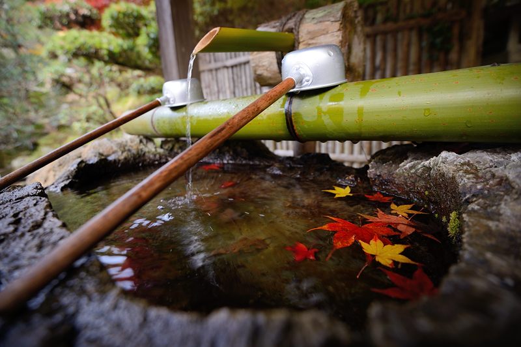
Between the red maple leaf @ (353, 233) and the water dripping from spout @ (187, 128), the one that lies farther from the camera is the water dripping from spout.
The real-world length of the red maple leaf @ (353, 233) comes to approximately 0.101 m.
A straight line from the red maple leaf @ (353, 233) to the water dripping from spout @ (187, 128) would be 0.364 m long.
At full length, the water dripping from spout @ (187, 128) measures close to 0.259 m.
